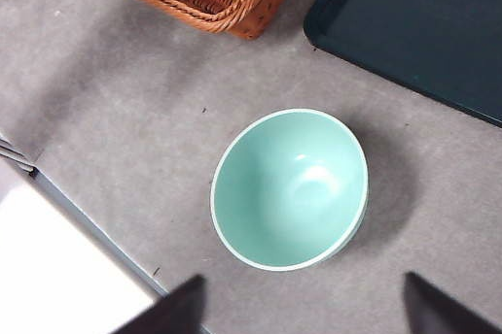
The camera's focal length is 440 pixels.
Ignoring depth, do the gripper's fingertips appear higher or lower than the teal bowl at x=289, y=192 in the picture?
Lower
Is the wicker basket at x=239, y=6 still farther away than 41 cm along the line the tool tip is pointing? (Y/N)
N
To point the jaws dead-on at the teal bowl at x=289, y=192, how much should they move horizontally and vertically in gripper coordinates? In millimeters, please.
Left 12 mm / down 69 mm
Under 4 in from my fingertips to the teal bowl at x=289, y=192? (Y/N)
N
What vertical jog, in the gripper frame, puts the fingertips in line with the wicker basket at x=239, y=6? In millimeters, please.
Up 77 mm
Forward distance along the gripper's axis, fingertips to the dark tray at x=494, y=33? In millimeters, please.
Roughly 258 mm
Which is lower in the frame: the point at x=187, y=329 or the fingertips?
The point at x=187, y=329
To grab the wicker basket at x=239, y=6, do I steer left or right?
Left
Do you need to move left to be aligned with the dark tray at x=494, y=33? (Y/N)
N
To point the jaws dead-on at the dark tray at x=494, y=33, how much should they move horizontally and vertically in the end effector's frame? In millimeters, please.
Right 149 mm / up 56 mm
